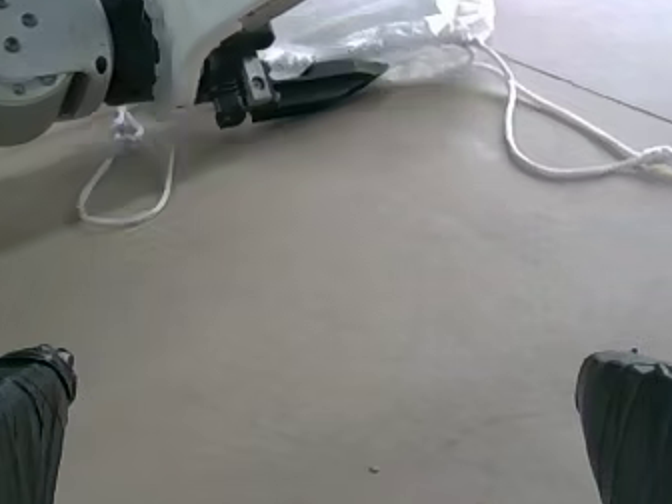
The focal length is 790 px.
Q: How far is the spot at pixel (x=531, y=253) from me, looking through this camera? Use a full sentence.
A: Relative to the camera, the spot at pixel (x=531, y=253) sits at a depth of 0.294 meters.
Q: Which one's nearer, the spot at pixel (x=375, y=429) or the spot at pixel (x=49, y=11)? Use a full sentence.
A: Weighing the spot at pixel (x=375, y=429) against the spot at pixel (x=49, y=11) for camera distance, the nearer is the spot at pixel (x=375, y=429).
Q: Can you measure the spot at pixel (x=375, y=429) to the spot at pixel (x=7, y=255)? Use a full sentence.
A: In the real scene, the spot at pixel (x=375, y=429) and the spot at pixel (x=7, y=255) are separated by 0.183 meters, point to point.
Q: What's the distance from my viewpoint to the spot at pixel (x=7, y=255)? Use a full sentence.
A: Along the camera's viewing axis, the spot at pixel (x=7, y=255) is 0.322 meters out.
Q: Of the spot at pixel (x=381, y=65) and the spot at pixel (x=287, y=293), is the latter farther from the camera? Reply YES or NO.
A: NO
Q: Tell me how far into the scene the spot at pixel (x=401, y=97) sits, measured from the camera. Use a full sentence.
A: In this image, the depth of the spot at pixel (x=401, y=97) is roughly 0.415 meters.
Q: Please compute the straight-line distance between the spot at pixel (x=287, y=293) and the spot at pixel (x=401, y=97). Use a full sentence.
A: The distance of the spot at pixel (x=287, y=293) from the spot at pixel (x=401, y=97) is about 0.169 meters.
